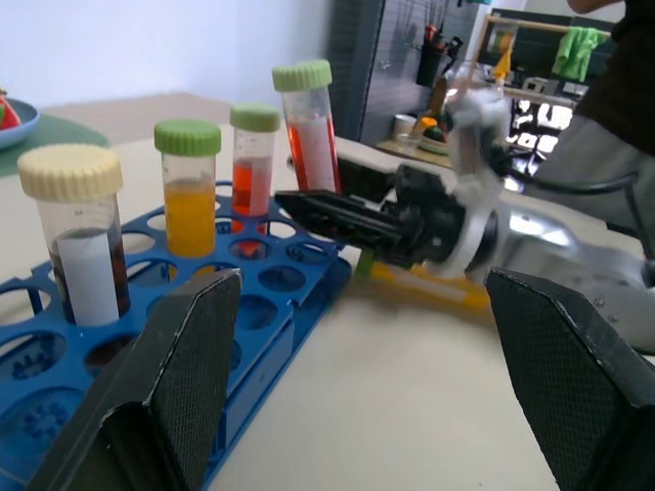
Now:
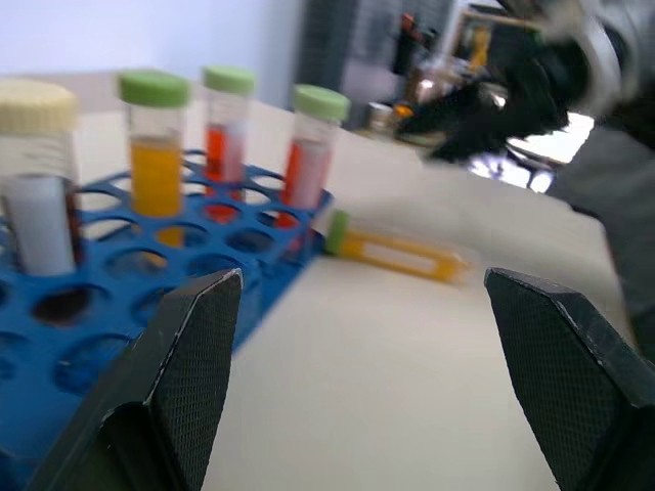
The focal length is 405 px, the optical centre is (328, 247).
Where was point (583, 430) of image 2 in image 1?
on the gripper
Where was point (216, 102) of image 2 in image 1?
[243, 139]
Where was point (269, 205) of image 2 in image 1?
[298, 239]
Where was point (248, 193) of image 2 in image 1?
[275, 227]
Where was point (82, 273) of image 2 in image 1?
[125, 319]
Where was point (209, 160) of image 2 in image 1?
[237, 193]
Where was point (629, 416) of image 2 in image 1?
on the gripper
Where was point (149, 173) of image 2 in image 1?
[184, 216]
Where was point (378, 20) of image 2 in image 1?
[402, 33]
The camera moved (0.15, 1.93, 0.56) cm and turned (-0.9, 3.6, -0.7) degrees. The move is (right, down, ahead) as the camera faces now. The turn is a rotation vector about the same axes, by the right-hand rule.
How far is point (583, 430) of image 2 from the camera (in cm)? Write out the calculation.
Same point in image 1: it moves with the camera, so can't triangulate
Depth ≈ 6.5 cm
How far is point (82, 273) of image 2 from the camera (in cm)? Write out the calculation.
Same point in image 1: (125, 319)
Lens distortion: small
With the camera's turn undone = (125, 319) rotated by (0.9, -3.6, 0.7) degrees = (92, 312)
Disparity in y = 312 − 273 = 39 px
Pixels from centre = 312 − 247 = 65 px
Depth = (focal length × move down − pixels from centre × move ahead) ÷ disparity = (405 × 1.93 − 65 × 0.56) ÷ 39 = (781.65 − 36.4) ÷ 39 = 745.25 ÷ 39 = 19.1 cm
